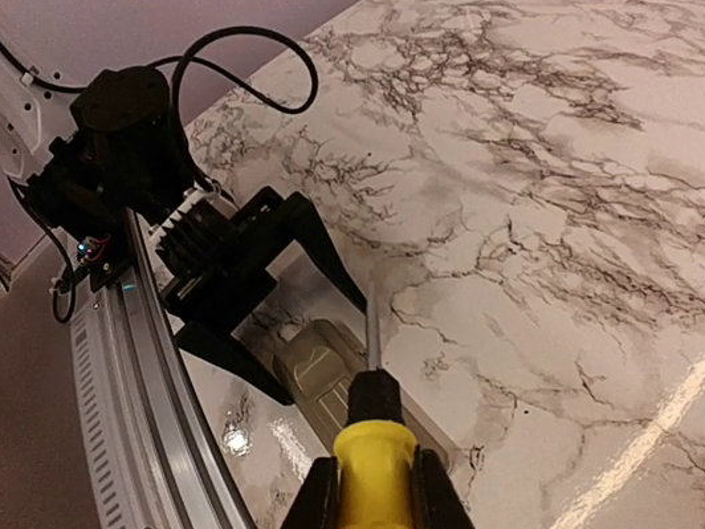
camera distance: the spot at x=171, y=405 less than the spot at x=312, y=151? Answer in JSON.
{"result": true}
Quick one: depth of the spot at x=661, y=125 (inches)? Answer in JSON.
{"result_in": 11.1}
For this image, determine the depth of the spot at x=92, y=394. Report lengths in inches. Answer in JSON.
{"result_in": 14.8}
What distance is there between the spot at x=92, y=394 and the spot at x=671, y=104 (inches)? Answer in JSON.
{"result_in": 22.4}
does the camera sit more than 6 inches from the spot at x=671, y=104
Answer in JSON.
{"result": true}
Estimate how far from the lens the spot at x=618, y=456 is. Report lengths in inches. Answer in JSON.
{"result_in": 7.3}
